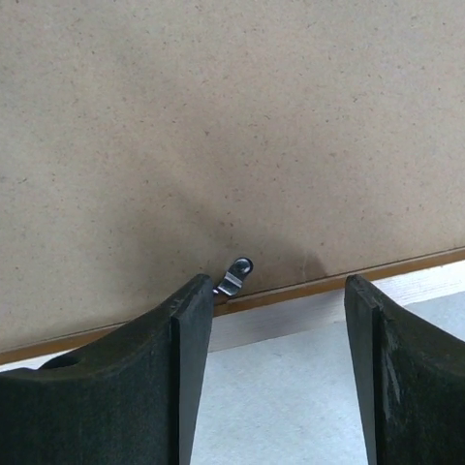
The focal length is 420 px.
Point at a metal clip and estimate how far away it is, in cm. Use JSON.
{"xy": [240, 268], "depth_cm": 16.4}
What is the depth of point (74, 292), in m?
0.154
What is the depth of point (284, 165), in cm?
15.4
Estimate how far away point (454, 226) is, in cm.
17.9
